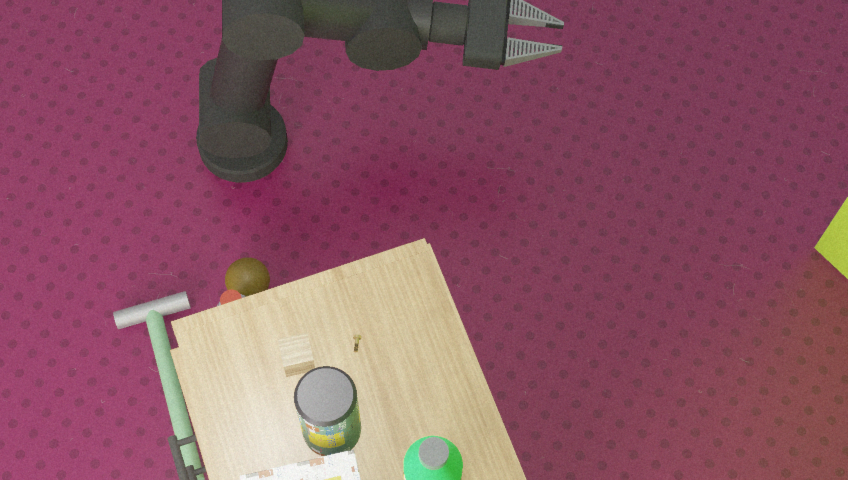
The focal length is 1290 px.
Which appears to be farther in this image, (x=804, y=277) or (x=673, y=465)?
(x=804, y=277)

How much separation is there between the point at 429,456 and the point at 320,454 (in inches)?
7.51

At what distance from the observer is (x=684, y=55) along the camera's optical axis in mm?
2143

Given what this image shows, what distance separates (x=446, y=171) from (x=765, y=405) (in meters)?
0.602

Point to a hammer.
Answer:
(165, 363)

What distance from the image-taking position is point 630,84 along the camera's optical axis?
211.8 cm

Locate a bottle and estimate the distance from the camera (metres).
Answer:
(433,460), 1.278 metres

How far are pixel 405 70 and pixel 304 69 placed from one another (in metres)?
0.166

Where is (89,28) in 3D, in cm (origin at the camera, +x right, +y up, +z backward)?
(-55.9, 35.3, -215.8)

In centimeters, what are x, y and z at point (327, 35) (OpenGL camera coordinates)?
(-13.3, 28.1, -177.7)

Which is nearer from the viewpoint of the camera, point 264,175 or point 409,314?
point 409,314

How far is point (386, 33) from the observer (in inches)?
70.42

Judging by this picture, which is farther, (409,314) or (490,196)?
(490,196)

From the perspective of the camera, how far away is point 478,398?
146.5 cm

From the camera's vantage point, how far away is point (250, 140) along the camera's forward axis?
1939 millimetres

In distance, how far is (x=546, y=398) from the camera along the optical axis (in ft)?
6.184

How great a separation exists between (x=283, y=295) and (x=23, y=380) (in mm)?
580

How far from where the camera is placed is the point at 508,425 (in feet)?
6.125

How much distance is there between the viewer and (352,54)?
1.829 m
